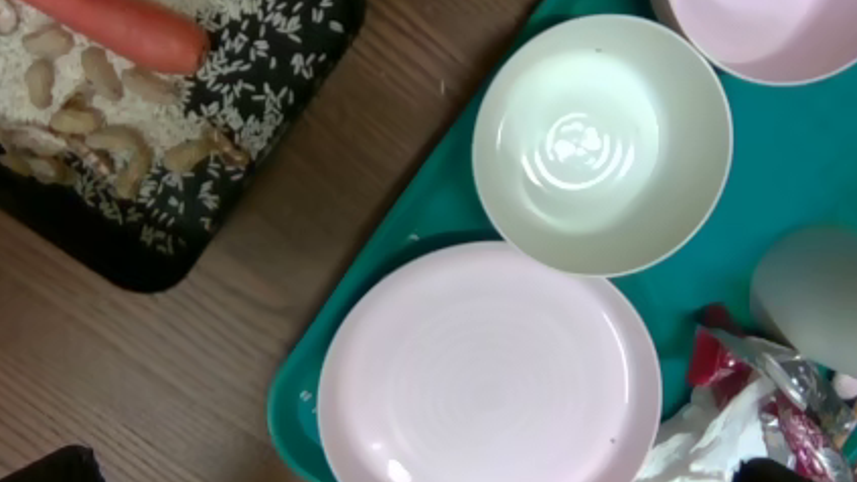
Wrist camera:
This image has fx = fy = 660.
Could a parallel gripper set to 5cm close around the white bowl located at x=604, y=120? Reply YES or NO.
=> NO
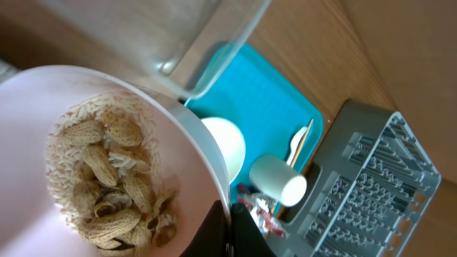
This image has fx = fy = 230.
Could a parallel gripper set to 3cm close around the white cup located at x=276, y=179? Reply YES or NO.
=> NO
